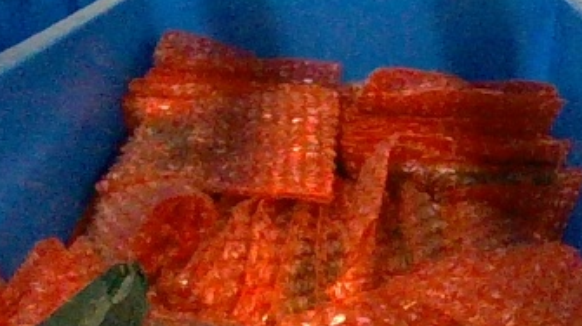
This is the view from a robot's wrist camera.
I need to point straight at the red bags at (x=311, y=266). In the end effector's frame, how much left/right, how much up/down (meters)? Shift 0.033 meters left and 0.157 meters down.
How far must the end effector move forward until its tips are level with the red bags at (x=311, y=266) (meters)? 0.179 meters ahead.
